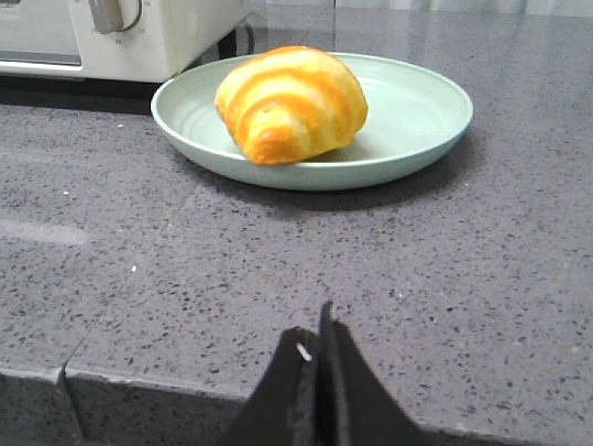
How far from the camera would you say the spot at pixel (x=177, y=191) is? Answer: Roughly 30 cm.
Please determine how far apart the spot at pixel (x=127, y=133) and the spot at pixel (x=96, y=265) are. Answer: Somewhere around 14 cm.
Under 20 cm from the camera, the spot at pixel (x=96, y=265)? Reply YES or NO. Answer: NO
